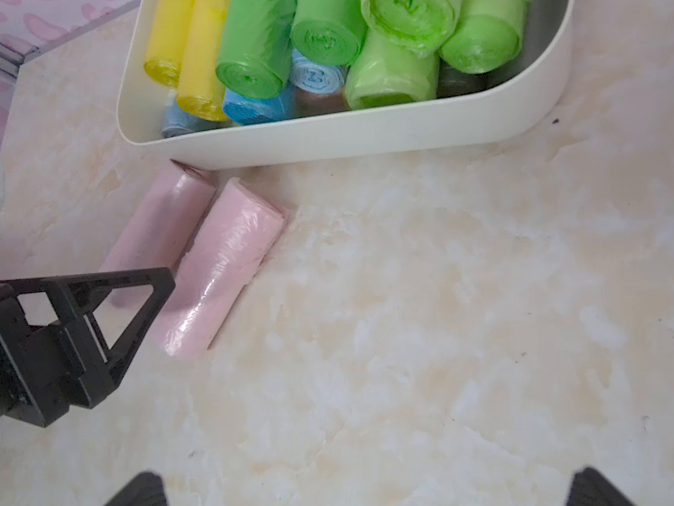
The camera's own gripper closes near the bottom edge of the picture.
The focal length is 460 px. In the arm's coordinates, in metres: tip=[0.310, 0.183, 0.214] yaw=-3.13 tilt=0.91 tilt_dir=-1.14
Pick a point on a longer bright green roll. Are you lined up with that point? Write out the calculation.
Longer bright green roll: at (329, 27)
Spot straight below the gripper: (525, 444)
Error right in the picture ≈ -0.064 m
Error up in the picture ≈ 0.209 m
Picture right, in the arm's axes = (cos(yaw), sin(yaw)) = (cos(-3.13), sin(-3.13)) = (-1.000, -0.012)
Picture up, in the arm's axes = (-sin(yaw), cos(yaw)) = (0.012, -1.000)
Move = error right × picture right + error up × picture up = -0.064 × (-1.000, -0.012) + 0.209 × (0.012, -1.000) = (0.067, -0.208) m
Target = tip + move = (0.310, 0.183) + (0.067, -0.208) = (0.377, -0.025) m
Length of the move = √(0.067² + (-0.208)²) = 0.219 m
Lined up (within 0.02 m)? 0.219 ≥ 0.02, so no
